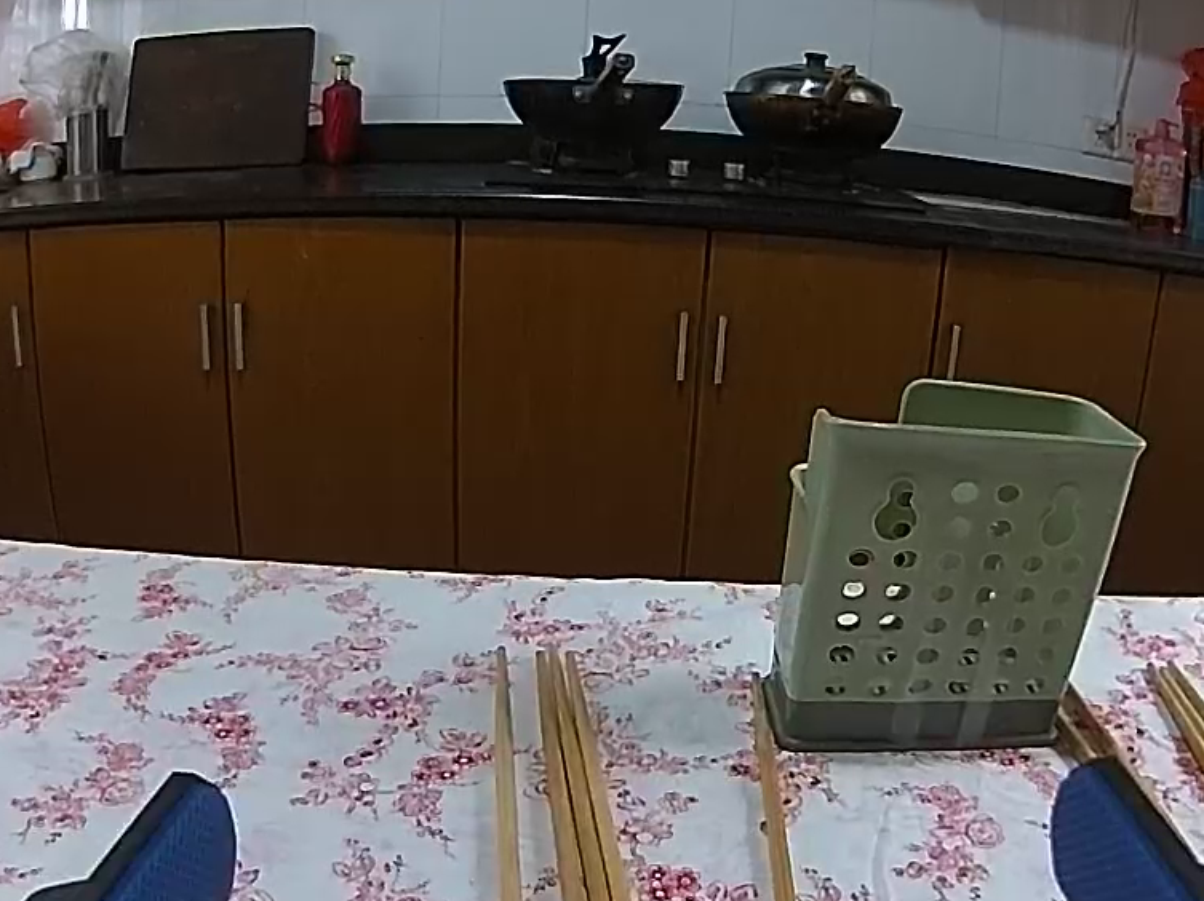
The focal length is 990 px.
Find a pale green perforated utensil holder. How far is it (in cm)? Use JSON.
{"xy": [945, 561], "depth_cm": 37.4}
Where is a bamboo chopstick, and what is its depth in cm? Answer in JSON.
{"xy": [501, 750], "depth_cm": 38.5}
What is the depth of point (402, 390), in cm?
154.0
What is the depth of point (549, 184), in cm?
155.3
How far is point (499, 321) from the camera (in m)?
1.511
